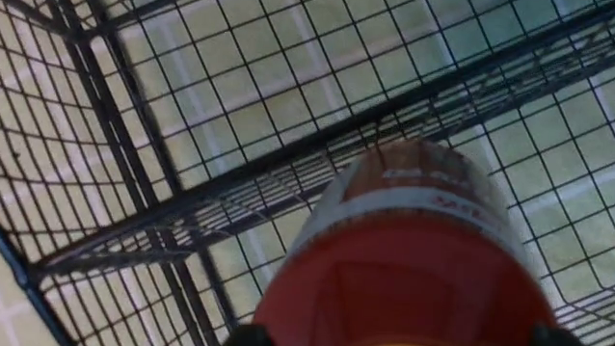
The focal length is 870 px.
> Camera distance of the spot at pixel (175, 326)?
0.332 meters
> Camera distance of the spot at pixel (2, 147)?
0.343 meters
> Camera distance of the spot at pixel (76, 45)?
0.340 meters
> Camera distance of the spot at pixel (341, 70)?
0.333 meters
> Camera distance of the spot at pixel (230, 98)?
0.337 meters
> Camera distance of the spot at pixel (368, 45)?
0.333 meters
